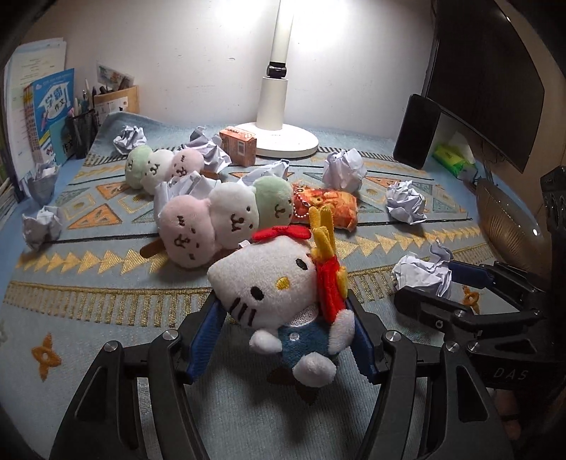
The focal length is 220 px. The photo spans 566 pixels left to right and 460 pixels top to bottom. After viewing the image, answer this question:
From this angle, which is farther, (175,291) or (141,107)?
(141,107)

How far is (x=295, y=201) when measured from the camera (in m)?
0.199

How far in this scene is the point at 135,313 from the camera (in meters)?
0.119

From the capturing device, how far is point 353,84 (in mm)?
375

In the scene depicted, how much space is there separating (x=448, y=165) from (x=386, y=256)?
1.744 ft

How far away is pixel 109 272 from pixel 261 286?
13.9 centimetres

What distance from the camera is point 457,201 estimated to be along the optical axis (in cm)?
32.4

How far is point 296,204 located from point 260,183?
0.046m

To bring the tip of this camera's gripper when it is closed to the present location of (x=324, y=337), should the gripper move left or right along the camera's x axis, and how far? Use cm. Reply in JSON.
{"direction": "right", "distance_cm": 1.9}

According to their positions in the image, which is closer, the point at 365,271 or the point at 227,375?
the point at 227,375

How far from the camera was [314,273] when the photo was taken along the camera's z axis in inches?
3.84

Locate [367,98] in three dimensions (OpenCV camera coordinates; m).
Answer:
(0.202, -0.318, 0.401)

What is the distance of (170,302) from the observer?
0.131 m

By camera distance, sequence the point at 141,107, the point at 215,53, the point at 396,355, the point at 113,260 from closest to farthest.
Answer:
the point at 396,355 → the point at 113,260 → the point at 215,53 → the point at 141,107

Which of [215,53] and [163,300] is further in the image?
[215,53]

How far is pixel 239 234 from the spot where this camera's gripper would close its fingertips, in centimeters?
5.2

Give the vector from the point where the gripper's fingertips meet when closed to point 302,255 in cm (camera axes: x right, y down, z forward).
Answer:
(1.1, -2.6, -2.8)

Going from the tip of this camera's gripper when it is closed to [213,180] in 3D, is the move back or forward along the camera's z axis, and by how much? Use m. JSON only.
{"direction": "forward", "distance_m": 0.031}

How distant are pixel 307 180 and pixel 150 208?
0.188 meters

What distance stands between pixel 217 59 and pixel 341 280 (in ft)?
1.425

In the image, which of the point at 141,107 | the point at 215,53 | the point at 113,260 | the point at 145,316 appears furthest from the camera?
the point at 141,107

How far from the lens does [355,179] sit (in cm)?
22.9

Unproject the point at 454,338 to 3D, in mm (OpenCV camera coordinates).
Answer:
(82, 48, 70)

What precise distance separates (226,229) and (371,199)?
19.7cm

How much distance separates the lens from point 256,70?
13.03 inches

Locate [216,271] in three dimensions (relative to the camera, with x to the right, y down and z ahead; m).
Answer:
(-0.031, 0.017, 0.101)

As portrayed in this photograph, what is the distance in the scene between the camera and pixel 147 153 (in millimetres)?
200
